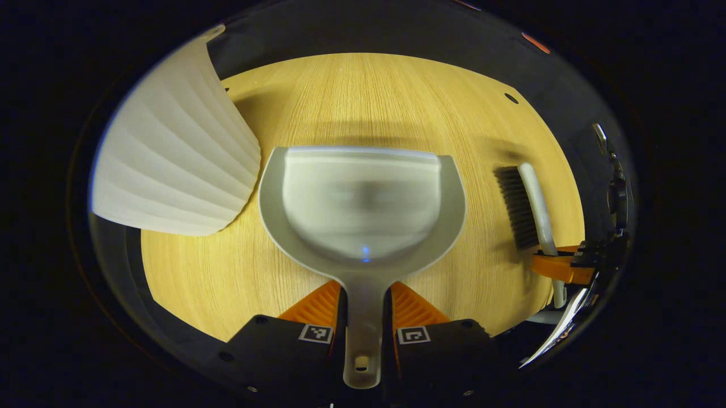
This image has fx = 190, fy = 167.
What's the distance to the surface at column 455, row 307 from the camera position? The depth is 15.9 cm.
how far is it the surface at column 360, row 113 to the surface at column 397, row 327 Best guess: 24.3 cm.
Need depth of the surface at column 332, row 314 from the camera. The camera is 8.7 cm from the surface at column 332, row 314.
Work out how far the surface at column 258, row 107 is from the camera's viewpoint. Its depth is about 20.6 cm.
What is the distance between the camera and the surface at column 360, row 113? That's 20.2 cm.
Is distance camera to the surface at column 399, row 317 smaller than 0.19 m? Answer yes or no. yes
